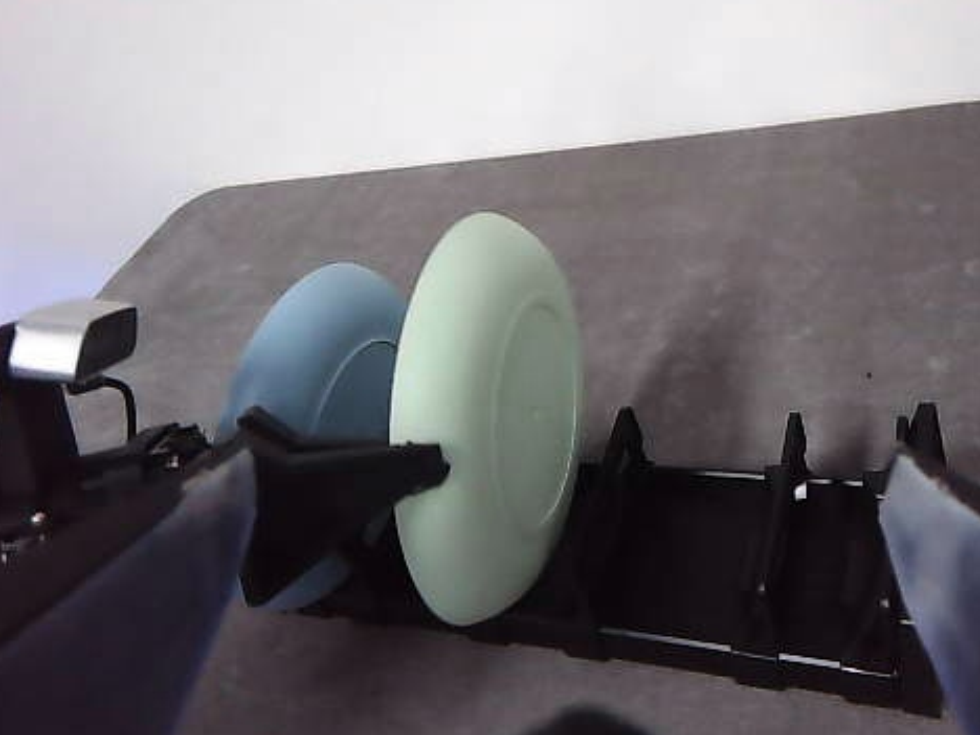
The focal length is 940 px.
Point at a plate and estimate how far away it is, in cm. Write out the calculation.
Pixel: (486, 384)
Endpoints: (469, 623), (500, 216)
Apparent size = √((500 - 469)² + (623 - 216)²) = 408 px
Physical size ≈ 18.8 cm
Distance from the camera = focal length × physical size / apparent size = 940 × 18.8 / 408 = 43.3 cm
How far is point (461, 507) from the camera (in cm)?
40.4
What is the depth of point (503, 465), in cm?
43.0
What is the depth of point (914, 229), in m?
0.670
